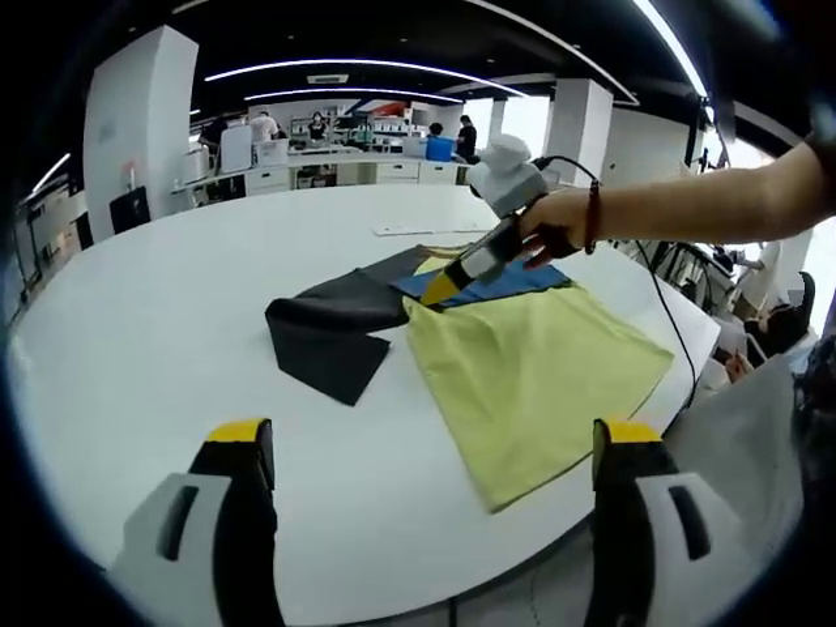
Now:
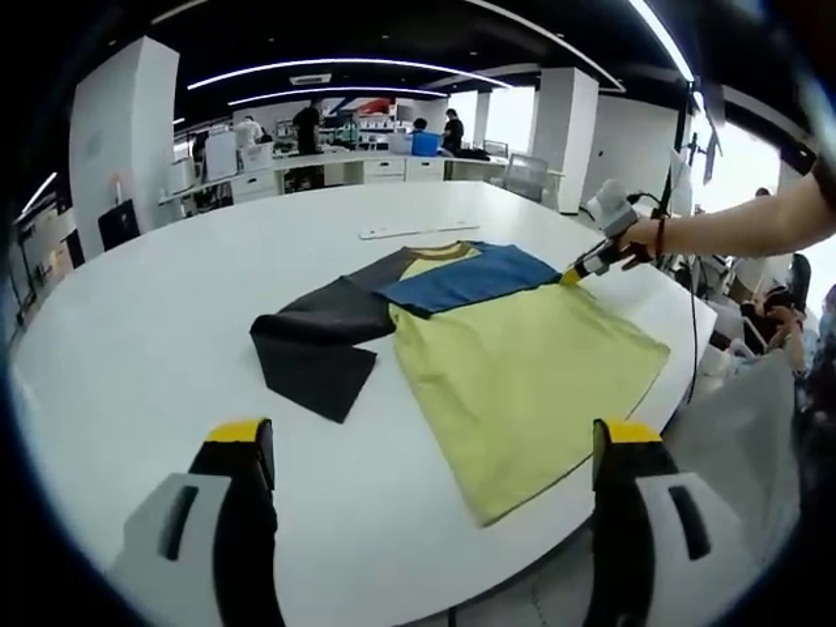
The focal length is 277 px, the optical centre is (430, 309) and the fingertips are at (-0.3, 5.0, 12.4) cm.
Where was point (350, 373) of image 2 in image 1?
[363, 359]
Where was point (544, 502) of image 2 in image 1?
[551, 491]
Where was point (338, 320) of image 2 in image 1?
[353, 308]
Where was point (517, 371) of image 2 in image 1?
[526, 365]
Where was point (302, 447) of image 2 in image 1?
[312, 429]
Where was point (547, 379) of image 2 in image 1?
[555, 374]
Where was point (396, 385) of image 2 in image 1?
[408, 373]
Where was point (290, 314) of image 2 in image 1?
[306, 299]
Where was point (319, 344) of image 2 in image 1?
[333, 330]
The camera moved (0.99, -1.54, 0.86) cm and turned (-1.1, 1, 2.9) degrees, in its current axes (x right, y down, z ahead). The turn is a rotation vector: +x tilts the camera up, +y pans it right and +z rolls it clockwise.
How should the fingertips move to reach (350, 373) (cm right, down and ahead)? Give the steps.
In image 1: (363, 359)
Lens distortion: too large to triangulate
Depth by eye: about 26.4 cm
Right of the camera: about -8.0 cm
Down from the camera: about 6.5 cm
From the fingertips = (right, down, depth) - fingertips = (-8.0, 6.5, 26.4) - (-0.3, 5.0, 12.4) = (-7.7, 1.5, 14.0) cm
Between the fingers? no
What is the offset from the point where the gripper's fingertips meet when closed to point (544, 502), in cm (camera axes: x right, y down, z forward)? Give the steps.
In image 1: (551, 491)
Lens distortion: too large to triangulate
Depth by eye: about 16.6 cm
Right of the camera: about 9.0 cm
Down from the camera: about 15.3 cm
From the fingertips = (right, down, depth) - fingertips = (9.0, 15.3, 16.6) - (-0.3, 5.0, 12.4) = (9.3, 10.3, 4.2) cm
Between the fingers? no
